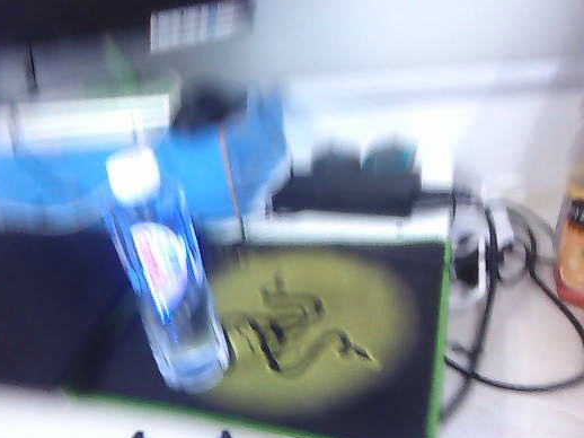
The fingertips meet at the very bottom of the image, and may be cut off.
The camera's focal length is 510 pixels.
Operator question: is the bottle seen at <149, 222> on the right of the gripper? no
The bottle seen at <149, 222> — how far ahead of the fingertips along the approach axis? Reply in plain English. 222 millimetres in the pointing direction.
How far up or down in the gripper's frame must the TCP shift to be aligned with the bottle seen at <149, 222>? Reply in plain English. You'd move 86 millimetres down.
